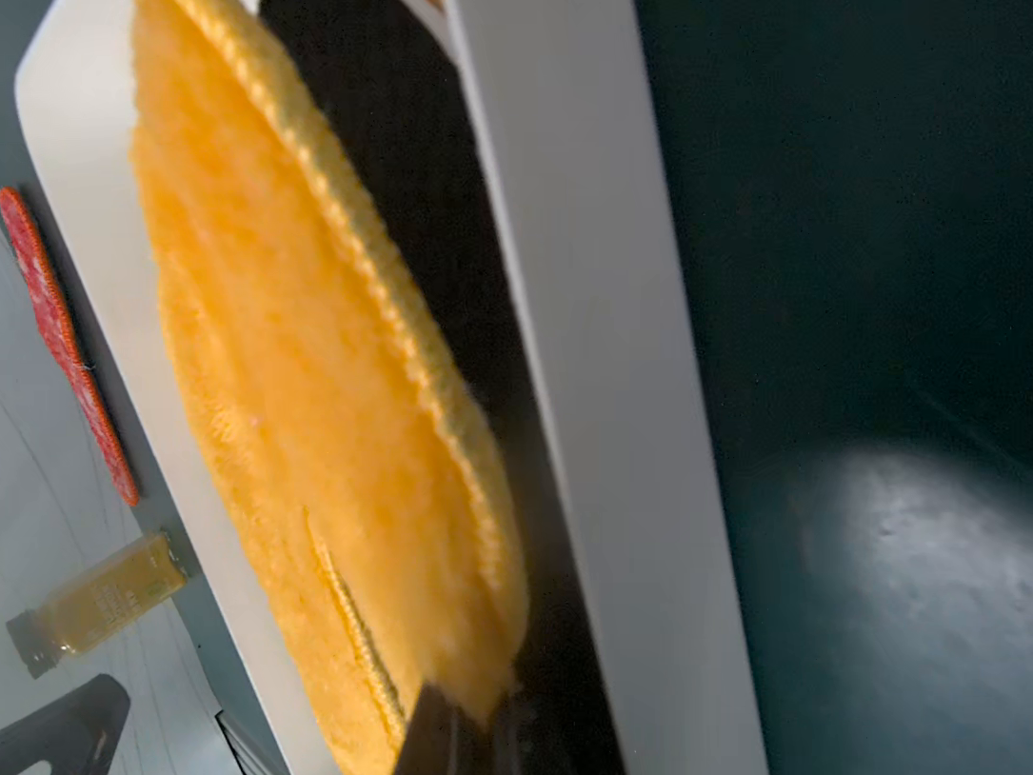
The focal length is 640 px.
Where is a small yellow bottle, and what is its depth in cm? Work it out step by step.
Position in the image: (138, 576)
Opposite edges: (79, 574), (115, 632)
Apparent size = √((115 − 79)² + (632 − 574)²) = 68 px
Real size ≈ 4.7 cm
Distance = focal length × real size / apparent size = 640 × 4.7 / 68 = 44.2 cm
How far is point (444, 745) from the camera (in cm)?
7.9
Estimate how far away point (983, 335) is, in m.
0.075
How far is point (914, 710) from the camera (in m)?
0.097
